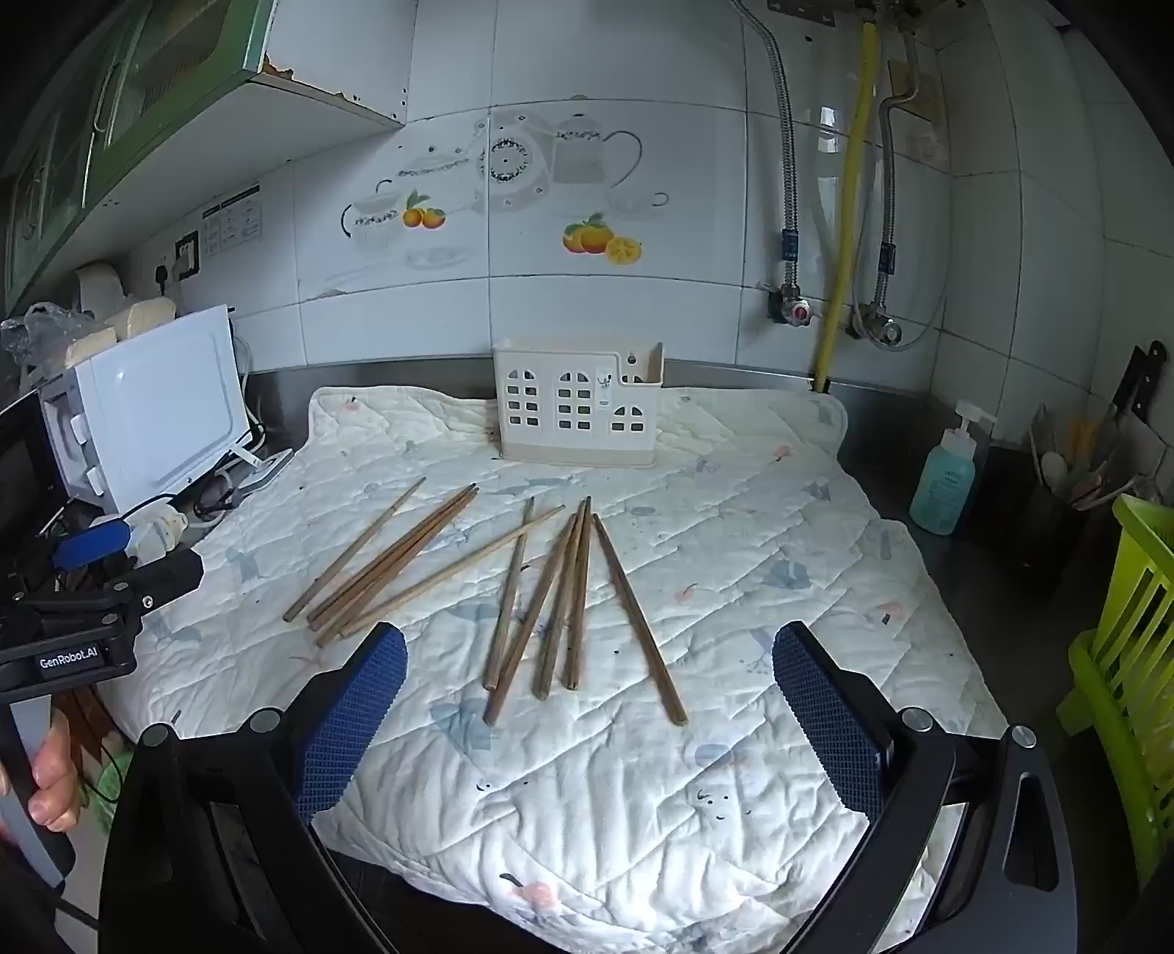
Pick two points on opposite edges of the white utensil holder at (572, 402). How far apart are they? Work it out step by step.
True span ≈ 18.5 cm
Edge pixels: (498, 402), (657, 404)
Span in the image = sqrt((657 - 498)^2 + (404 - 402)^2) = 159 px
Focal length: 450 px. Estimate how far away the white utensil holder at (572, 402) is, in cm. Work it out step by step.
Distance = focal length * true span / span in the image = 450 * 18.5 / 159 = 52.4 cm
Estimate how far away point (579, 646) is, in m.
0.29
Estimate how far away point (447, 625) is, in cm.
31.2
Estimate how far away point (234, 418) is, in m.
0.56
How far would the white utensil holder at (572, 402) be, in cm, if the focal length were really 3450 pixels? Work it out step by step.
Distance = focal length * true span / span in the image = 3450 * 18.5 / 159 = 401.4 cm
